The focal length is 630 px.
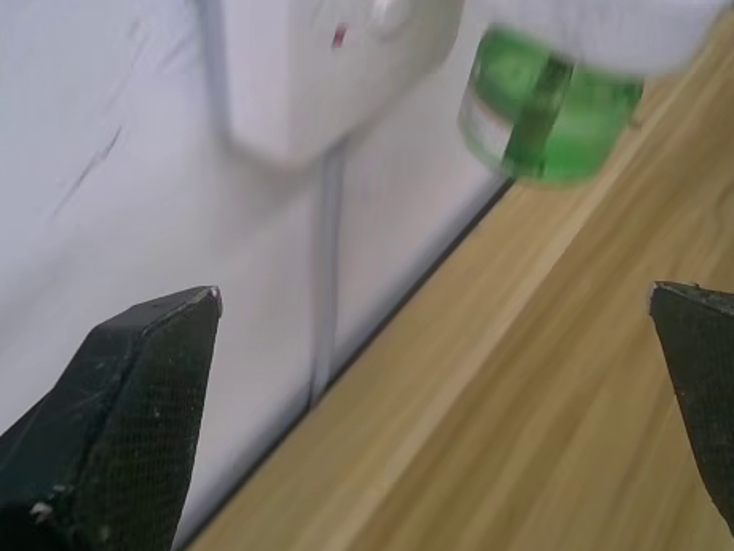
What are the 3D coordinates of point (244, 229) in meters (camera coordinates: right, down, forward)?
(-0.037, -0.014, 0.190)

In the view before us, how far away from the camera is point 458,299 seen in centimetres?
34.2

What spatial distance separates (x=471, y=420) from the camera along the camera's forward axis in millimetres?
301

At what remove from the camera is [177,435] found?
82mm

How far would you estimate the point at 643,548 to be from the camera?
26.8 centimetres

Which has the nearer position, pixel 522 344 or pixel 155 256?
pixel 155 256

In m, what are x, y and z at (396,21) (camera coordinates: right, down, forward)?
(0.007, -0.064, 0.156)

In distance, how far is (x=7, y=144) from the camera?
0.117m

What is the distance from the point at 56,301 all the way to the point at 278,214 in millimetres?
73

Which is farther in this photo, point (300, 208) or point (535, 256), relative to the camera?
point (535, 256)

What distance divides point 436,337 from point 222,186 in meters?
0.182

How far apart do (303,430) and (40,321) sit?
6.56 inches

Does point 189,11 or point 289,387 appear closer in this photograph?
point 189,11

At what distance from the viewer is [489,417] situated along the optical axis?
303 mm

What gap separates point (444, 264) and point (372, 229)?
9.6cm

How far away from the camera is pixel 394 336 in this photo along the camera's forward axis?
32.6 centimetres

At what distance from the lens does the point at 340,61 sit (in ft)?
0.492
